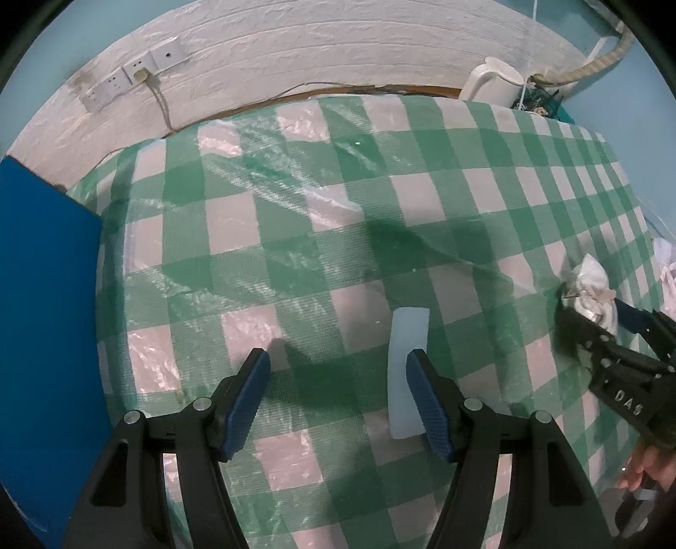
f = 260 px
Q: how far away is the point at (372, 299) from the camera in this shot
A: 0.14 meters
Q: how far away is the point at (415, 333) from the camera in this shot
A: 0.13 meters
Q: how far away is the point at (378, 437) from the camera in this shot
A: 0.12 meters
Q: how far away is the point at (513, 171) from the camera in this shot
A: 0.16 meters
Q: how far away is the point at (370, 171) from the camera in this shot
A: 0.15 meters
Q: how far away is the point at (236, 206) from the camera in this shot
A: 0.14 meters
